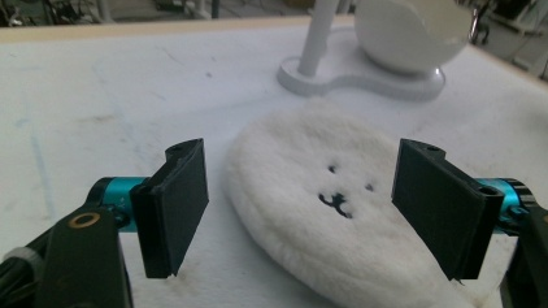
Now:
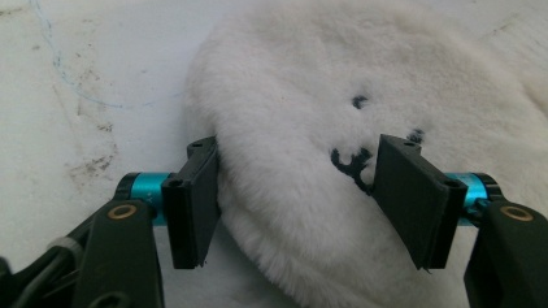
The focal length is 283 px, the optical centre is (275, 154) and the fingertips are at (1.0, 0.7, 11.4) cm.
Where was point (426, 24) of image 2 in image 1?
[366, 127]
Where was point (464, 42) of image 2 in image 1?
[387, 138]
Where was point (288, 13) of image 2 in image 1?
[285, 121]
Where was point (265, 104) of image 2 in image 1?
[276, 171]
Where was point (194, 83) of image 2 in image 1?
[233, 158]
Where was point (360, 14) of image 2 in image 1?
[327, 121]
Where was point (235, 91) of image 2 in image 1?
[259, 163]
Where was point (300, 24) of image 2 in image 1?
[293, 126]
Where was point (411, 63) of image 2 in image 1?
[360, 148]
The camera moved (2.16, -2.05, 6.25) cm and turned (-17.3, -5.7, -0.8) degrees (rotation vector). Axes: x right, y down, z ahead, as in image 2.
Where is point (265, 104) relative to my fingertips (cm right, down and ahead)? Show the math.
Same point in image 1: (276, 171)
Lens distortion: small
Corrected for the turn = (276, 171) rotated by (17.3, 5.7, 0.8) degrees = (305, 84)
Parallax in x = 305 − 265 = 40 px
Pixels from centre = 305 − 275 = 30 px
Depth = (focal length × move right − pixels from centre × move ahead) ÷ parallax = (283 × 2.16 − 30 × 6.25) ÷ 40 = (611.28 − 187.5) ÷ 40 = 423.78 ÷ 40 = 10.6 cm
Right of the camera = (x − centre x) × depth ÷ focal length = (265 − 275) × 10.6 ÷ 283 = -0.4 cm
Down from the camera = (y − centre y) × depth ÷ focal length = (104 − 154) × 10.6 ÷ 283 = -1.9 cm
Offset = (right, down, depth) − fingertips = (-0.4, -1.9, 10.6) − (1.0, 0.7, 11.4) = (-1.4, -2.6, -0.8) cm
Would the fingertips close on that exact spot? no
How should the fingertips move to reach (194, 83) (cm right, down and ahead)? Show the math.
Same point in image 1: (233, 158)
Lens distortion: small
Corrected for the turn = (233, 158) rotated by (17.3, 5.7, 0.8) degrees = (261, 70)
Parallax in x = 261 − 194 = 67 px
Pixels from centre = 261 − 275 = -14 px
Depth = (focal length × move right − pixels from centre × move ahead) ÷ parallax = (283 × 2.16 − (-14) × 6.25) ÷ 67 = (611.28 − (-87.5)) ÷ 67 = 698.78 ÷ 67 = 10.4 cm
Right of the camera = (x − centre x) × depth ÷ focal length = (194 − 275) × 10.4 ÷ 283 = -3.0 cm
Down from the camera = (y − centre y) × depth ÷ focal length = (83 − 154) × 10.4 ÷ 283 = -2.6 cm
Offset = (right, down, depth) − fingertips = (-3.0, -2.6, 10.4) − (1.0, 0.7, 11.4) = (-4.0, -3.3, -1.0) cm
Would the fingertips close on that exact spot? no
